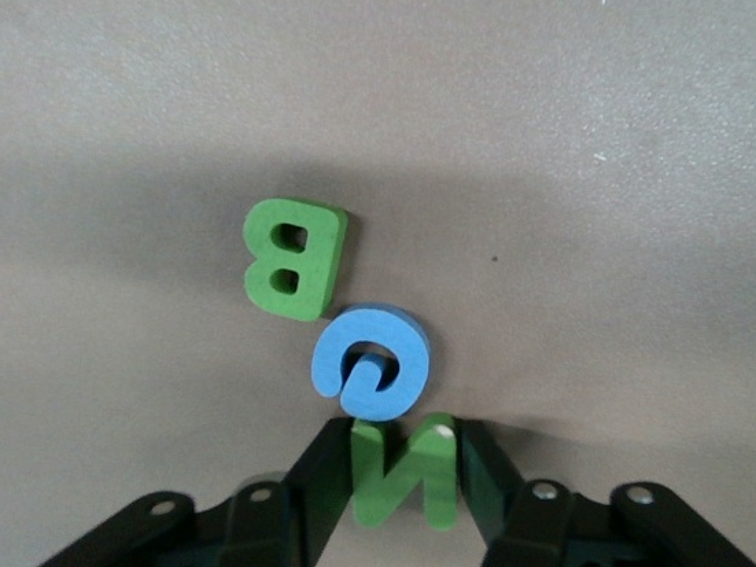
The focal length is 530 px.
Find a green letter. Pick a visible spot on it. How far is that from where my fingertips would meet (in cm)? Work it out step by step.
Where the fingertips would meet: at (407, 444), depth ≈ 16.4 cm
Green letter: at (428, 457), depth ≈ 14.5 cm
Ahead = object depth - fingertip depth = 14.5 - 16.4 = -1.9 cm
Right of the fingertips ≈ 0.7 cm
Down from the fingertips ≈ -0.3 cm
Straight-line distance = √(ahead² + right² + down²) = √((-1.9)² + 0.7² + (-0.3)²) = 2.0 cm
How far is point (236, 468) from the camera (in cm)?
15.8
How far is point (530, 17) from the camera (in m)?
0.135
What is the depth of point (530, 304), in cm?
14.5
